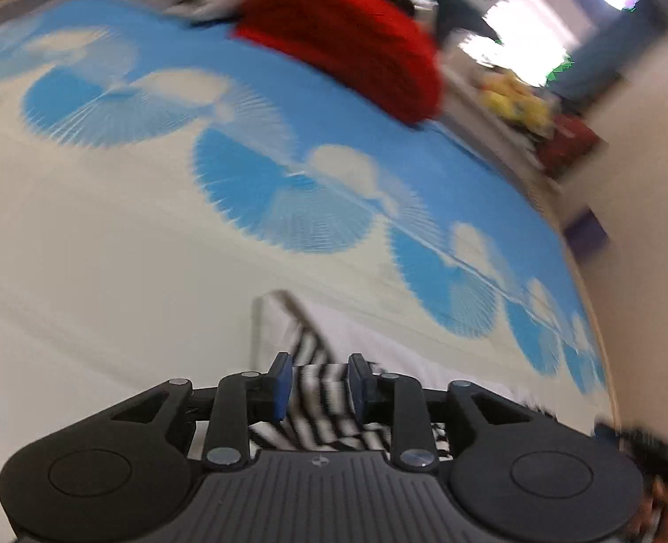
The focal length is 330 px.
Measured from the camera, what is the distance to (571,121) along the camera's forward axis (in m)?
1.232

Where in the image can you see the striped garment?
(321, 397)

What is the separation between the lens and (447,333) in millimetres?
436

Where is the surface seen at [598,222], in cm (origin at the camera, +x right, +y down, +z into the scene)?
(123.8, -24.0, 116.7)

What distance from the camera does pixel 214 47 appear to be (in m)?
0.528

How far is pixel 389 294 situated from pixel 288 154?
242 millimetres

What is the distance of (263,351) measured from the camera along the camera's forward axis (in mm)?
279

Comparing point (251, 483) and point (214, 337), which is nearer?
point (251, 483)

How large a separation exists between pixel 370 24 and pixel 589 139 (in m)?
1.249

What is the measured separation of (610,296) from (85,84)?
1.859 meters

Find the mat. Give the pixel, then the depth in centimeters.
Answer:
(111, 251), 24.2 centimeters

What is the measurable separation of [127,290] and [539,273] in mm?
959

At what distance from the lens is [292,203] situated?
0.403 meters

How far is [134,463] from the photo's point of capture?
49 mm

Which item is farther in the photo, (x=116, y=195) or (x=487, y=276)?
(x=487, y=276)

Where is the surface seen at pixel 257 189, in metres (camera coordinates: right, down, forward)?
(-0.091, -0.099, 0.382)

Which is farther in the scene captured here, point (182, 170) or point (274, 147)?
point (274, 147)

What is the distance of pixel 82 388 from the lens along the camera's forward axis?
0.572 feet

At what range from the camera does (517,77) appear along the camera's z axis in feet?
3.865
